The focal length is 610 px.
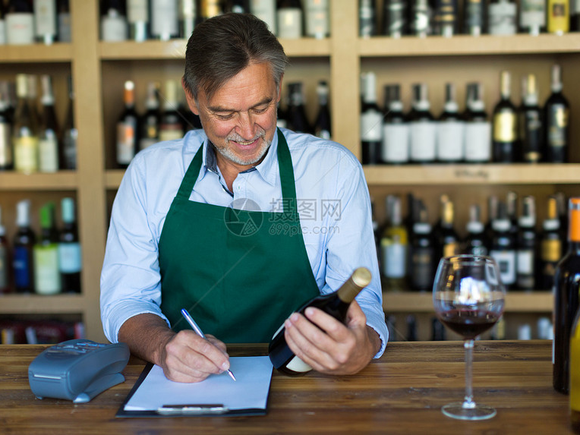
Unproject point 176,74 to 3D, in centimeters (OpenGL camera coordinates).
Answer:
(-38, 47, -203)

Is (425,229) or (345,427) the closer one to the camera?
(345,427)

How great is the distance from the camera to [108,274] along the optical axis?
119 cm

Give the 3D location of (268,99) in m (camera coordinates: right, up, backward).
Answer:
(-0.04, 0.22, -1.15)

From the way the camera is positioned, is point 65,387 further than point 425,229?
No

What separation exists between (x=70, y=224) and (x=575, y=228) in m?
1.65

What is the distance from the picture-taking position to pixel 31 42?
6.15 ft

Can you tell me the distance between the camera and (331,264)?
1.21 metres

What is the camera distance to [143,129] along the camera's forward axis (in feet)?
6.46

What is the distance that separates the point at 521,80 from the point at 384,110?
474mm

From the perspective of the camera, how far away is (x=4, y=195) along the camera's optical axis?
83.5 inches

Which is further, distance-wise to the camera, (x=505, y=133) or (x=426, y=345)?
(x=505, y=133)

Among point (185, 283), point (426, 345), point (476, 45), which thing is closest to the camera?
point (426, 345)

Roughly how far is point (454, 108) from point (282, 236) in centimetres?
93

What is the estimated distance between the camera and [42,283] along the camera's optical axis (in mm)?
1907

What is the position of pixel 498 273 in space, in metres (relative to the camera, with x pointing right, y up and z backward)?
(0.23, -0.06, -0.70)

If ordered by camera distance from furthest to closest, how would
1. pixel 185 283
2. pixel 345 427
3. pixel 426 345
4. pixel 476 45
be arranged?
pixel 476 45, pixel 185 283, pixel 426 345, pixel 345 427

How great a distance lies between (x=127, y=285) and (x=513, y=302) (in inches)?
46.8

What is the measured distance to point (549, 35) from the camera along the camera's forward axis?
69.1 inches

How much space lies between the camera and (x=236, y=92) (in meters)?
1.13

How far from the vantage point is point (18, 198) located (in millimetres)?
2124

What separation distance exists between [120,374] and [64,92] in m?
1.49

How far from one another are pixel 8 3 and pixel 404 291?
61.3 inches
